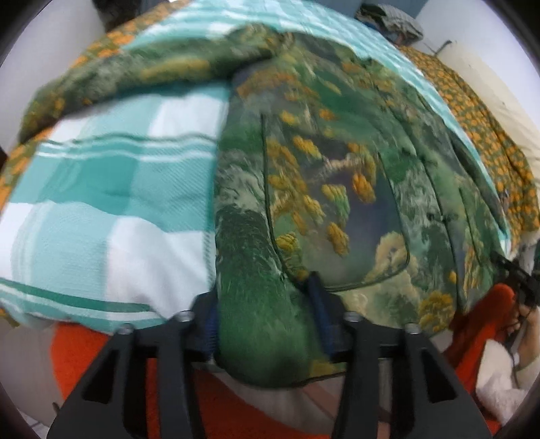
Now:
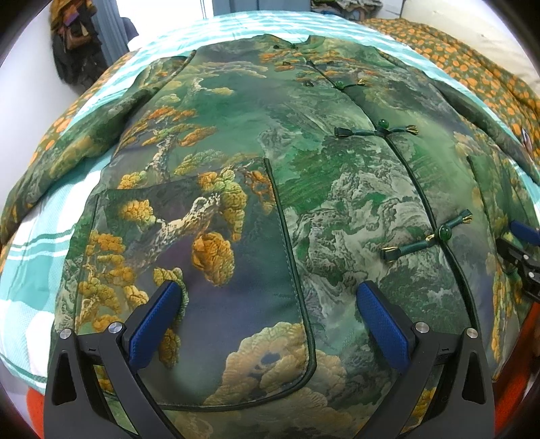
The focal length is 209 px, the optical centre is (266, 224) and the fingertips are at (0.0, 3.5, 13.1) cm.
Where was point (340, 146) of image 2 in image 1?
[406, 157]
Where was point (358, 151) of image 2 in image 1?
[414, 163]
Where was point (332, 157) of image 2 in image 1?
[403, 161]
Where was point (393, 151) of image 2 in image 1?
[426, 172]
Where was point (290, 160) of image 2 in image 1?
[387, 157]
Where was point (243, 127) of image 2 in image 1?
[358, 124]
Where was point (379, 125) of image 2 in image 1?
[420, 155]
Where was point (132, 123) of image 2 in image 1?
[254, 72]
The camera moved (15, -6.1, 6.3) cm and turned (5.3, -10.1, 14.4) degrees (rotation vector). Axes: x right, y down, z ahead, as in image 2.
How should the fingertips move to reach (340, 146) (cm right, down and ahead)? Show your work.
Match in image 1: (406, 157)
Lens distortion: too large to triangulate
Depth by eye: about 14.2 cm
Right of the camera: about 5.5 cm
Down from the camera: about -5.9 cm
Offset = (right, down, depth) - fingertips = (5.5, -5.9, 14.2) - (0.0, 3.5, 13.1) = (5.5, -9.4, 1.1) cm
Would closing now pinch that exact spot? no
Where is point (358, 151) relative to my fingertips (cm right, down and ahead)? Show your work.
Match in image 1: (414, 163)
Lens distortion: too large to triangulate
Depth by eye: about 13.6 cm
Right of the camera: about 6.8 cm
Down from the camera: about -5.4 cm
Offset = (right, down, depth) - fingertips = (6.8, -5.4, 13.6) - (0.0, 3.5, 13.1) = (6.8, -8.9, 0.5) cm
Would closing now pinch that exact spot? no
